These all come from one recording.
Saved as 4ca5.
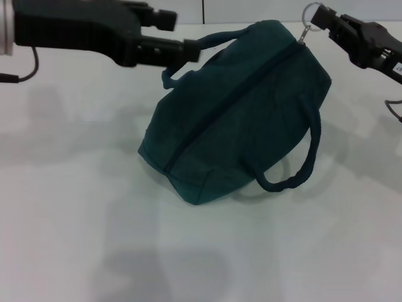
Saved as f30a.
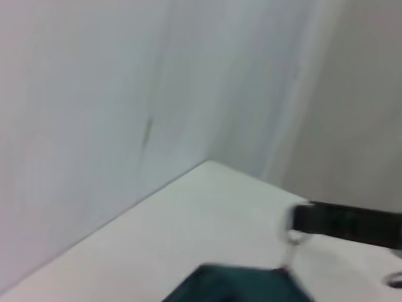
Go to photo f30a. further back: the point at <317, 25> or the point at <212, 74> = point at <317, 25>
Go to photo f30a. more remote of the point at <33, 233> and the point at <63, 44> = point at <33, 233>
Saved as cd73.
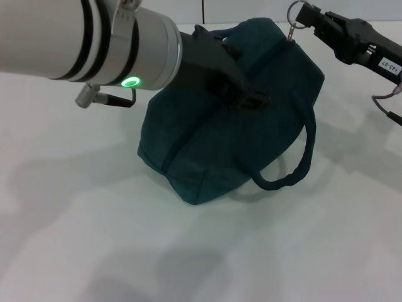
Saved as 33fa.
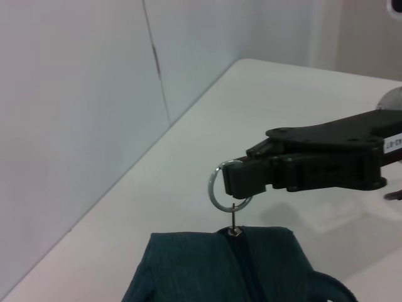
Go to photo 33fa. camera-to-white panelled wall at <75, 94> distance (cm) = 44.2
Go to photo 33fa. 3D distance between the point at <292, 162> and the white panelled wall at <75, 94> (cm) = 27.6
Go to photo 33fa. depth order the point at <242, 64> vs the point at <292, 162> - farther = point at <242, 64>
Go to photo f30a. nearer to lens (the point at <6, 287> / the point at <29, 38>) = point at <29, 38>
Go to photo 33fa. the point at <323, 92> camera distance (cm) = 66.3
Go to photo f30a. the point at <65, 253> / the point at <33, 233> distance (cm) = 8.4
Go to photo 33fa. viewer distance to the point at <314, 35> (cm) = 114.4
